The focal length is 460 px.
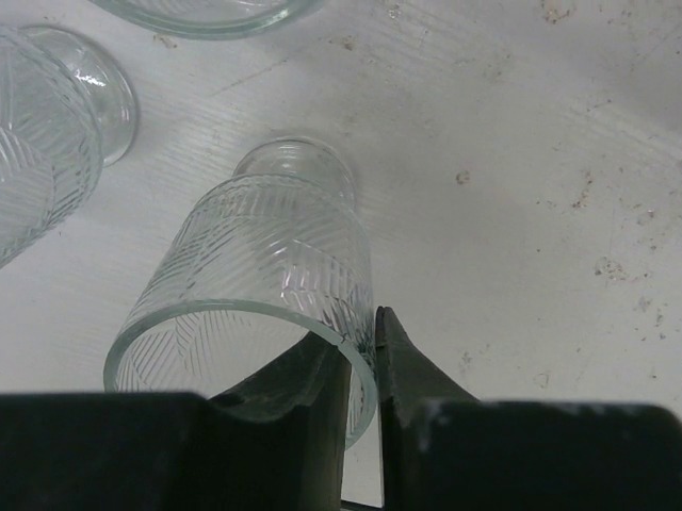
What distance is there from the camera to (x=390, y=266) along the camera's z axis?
235 millimetres

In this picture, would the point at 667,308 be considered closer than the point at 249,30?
No

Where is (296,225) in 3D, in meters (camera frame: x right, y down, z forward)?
(-0.012, -0.008, 0.128)

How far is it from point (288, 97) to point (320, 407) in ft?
0.487

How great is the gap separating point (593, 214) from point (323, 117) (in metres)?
0.140

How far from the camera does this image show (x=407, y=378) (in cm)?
8.5

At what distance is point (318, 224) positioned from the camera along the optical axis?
0.135 metres

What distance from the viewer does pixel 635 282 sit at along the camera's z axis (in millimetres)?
239

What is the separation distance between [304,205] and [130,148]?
11.0 centimetres

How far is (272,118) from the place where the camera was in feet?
0.659

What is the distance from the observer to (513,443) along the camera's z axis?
31 mm

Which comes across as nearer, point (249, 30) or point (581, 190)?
point (249, 30)

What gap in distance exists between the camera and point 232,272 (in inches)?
4.29

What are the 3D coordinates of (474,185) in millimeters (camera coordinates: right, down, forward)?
(64, -33, 214)

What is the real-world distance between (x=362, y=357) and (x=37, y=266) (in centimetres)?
19.6

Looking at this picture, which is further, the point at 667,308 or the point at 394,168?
the point at 667,308

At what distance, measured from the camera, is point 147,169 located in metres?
0.212
